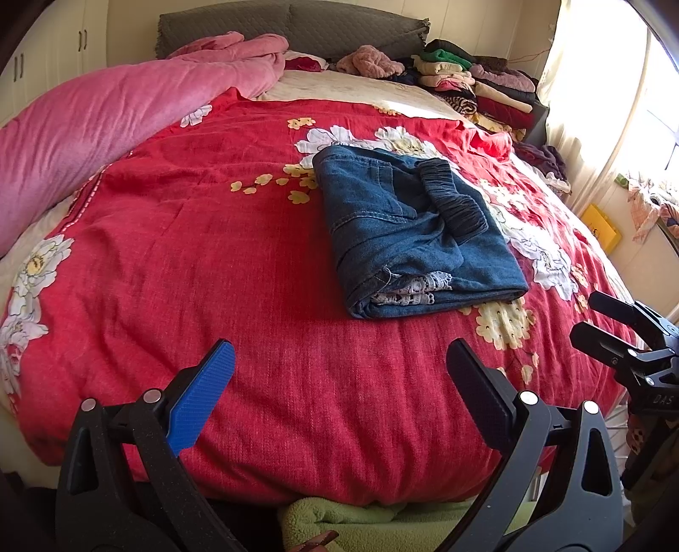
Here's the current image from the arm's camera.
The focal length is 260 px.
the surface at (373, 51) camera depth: 1.221 m
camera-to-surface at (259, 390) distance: 0.138 m
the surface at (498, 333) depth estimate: 0.191 m
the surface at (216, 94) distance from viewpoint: 0.458 m
